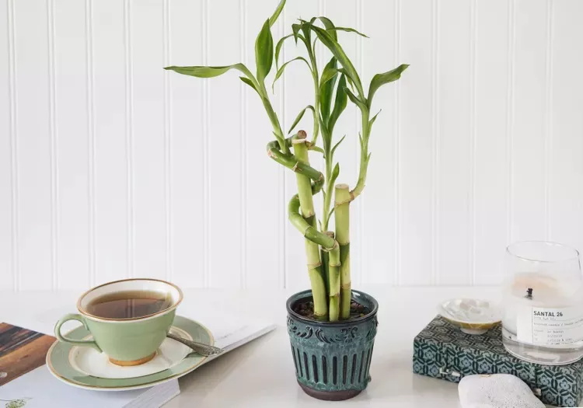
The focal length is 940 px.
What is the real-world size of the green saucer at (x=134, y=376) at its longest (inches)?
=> 5.8
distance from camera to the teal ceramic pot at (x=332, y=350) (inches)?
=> 31.9
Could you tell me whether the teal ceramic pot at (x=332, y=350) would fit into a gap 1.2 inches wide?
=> Nope.
